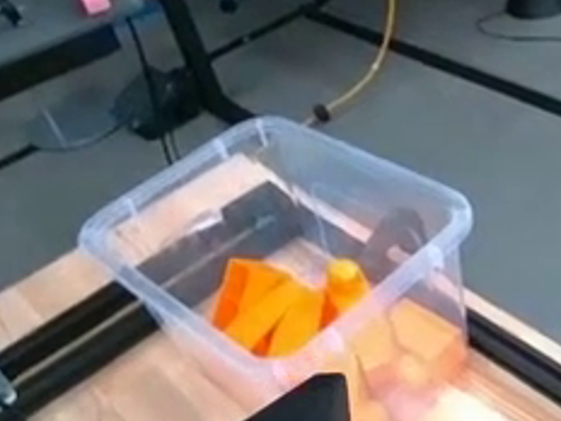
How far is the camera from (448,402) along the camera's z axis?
1.904 ft

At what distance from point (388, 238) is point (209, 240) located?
0.17 metres

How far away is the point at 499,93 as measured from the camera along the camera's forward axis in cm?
263.3

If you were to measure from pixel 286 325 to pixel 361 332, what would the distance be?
0.602 ft

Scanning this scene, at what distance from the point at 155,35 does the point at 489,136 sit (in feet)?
5.49

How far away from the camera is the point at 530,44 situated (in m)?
2.84

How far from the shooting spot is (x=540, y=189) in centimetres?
217.0

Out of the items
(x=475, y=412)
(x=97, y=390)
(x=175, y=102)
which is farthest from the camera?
(x=175, y=102)

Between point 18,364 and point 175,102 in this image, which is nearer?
point 18,364

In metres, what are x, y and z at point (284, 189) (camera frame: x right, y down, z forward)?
(0.007, -0.018, 0.732)

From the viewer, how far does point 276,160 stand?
2.325ft

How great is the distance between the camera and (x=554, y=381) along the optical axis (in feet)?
1.80

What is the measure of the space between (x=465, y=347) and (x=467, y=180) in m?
1.76

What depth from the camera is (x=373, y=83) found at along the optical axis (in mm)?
2917

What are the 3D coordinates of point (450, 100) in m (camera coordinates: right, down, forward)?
(0.587, -0.381, 2.681)

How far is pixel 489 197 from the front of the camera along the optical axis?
2.21 metres

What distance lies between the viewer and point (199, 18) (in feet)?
12.45

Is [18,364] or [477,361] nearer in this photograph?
[477,361]

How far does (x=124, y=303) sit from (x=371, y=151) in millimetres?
1856

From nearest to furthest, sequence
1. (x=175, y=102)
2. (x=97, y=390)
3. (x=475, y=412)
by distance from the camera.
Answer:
(x=475, y=412) → (x=97, y=390) → (x=175, y=102)

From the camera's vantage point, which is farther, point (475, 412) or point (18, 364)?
point (18, 364)

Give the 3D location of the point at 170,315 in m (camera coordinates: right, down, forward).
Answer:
(-0.067, 0.069, 0.538)

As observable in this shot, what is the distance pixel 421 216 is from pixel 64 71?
0.60 meters
